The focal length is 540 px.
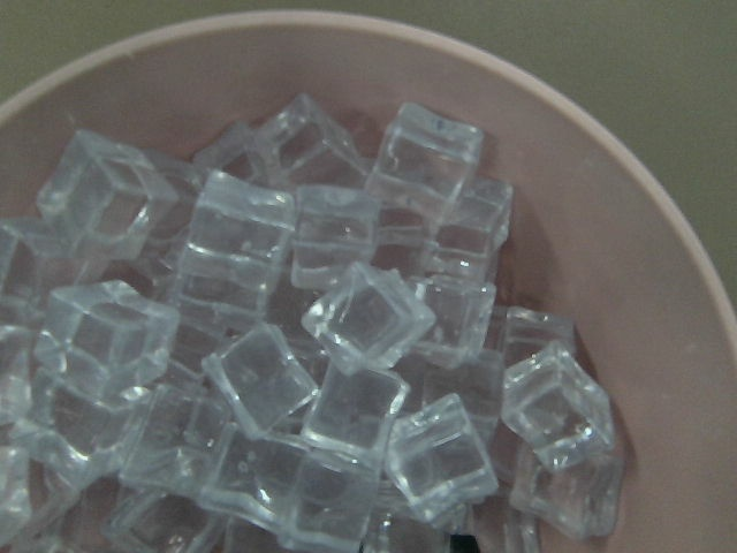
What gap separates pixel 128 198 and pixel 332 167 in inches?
2.04

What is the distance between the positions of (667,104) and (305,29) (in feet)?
0.60

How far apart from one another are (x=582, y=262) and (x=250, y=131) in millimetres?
97

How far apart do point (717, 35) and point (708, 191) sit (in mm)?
72

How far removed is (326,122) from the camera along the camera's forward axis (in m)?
0.14

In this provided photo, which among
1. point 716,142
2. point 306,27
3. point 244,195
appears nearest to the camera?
point 306,27

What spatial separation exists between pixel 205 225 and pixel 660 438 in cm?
13.2

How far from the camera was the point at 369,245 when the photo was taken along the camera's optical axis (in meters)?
0.15

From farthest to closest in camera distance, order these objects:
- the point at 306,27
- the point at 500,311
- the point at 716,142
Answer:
the point at 716,142
the point at 500,311
the point at 306,27

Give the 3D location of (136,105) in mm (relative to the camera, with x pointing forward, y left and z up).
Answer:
(123, 54, 40)

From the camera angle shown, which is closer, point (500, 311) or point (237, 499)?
point (237, 499)

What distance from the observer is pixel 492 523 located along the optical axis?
159 millimetres

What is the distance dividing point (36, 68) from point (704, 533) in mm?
268

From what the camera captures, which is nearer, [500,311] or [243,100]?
[243,100]

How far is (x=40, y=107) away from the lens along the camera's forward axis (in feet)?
0.37

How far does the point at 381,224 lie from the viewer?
152 mm

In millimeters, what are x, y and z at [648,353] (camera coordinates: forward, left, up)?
(141, -73, -19)

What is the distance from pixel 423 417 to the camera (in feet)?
0.49

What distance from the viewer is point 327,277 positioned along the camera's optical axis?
0.14 m

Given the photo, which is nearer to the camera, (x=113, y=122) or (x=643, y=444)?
(x=113, y=122)

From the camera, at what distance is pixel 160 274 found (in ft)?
0.46

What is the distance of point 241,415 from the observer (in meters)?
0.14

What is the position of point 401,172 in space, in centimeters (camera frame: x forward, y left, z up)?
(14.3, -0.9, 2.9)
